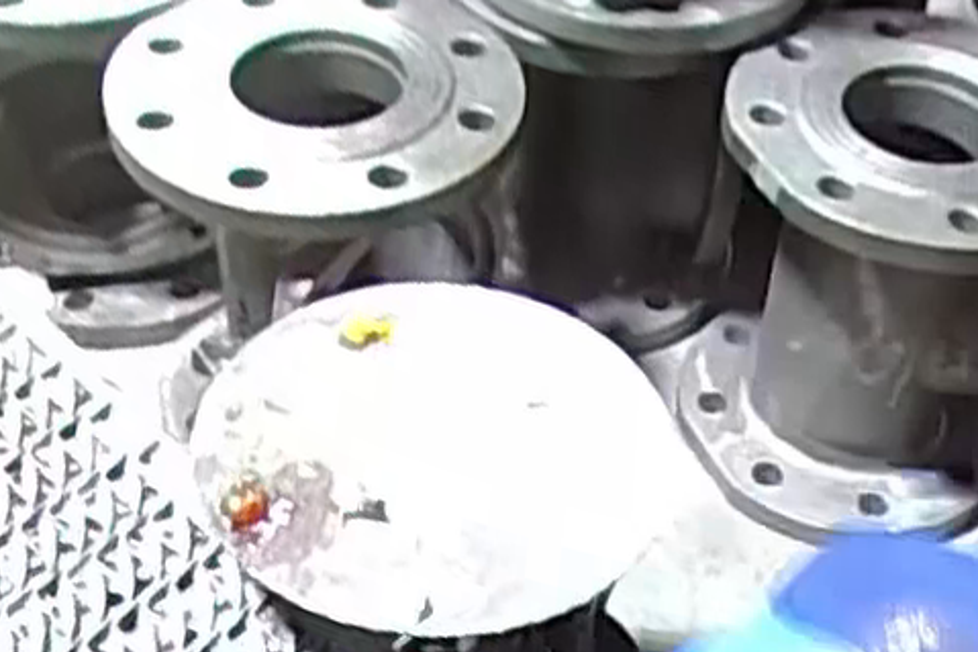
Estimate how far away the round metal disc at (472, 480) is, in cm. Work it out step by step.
Opposite edges: (192, 464), (696, 468)
True span ~ 18.2 cm
Span in the image = sqrt((696 - 192)**2 + (468 - 464)**2) = 504 px
Focal length ~ 1480 px
Distance from the camera = focal length * true span / span in the image = 1480 * 18.2 / 504 = 53.4 cm
